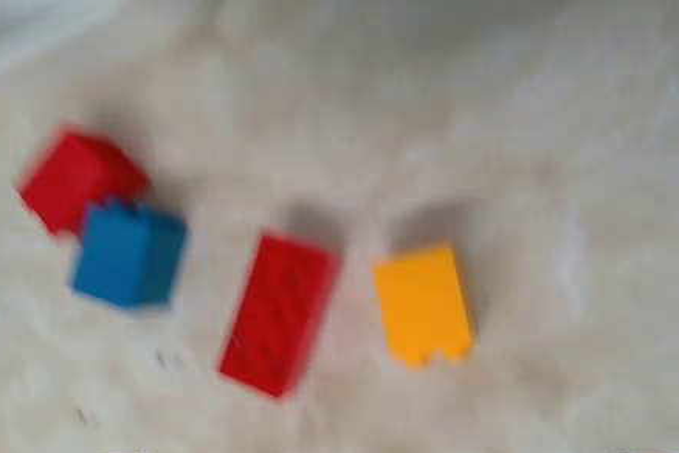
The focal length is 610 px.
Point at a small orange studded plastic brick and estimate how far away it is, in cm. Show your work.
Location: (420, 295)
Edge pixels: (411, 253), (433, 356)
Size in the image = sqrt((433 - 411)^2 + (356 - 253)^2) = 105 px
Physical size: about 3.9 cm
Distance from the camera = focal length * physical size / size in the image = 610 * 3.9 / 105 = 22.7 cm
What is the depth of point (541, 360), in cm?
24.7
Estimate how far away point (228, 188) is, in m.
0.281
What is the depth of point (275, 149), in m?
0.276
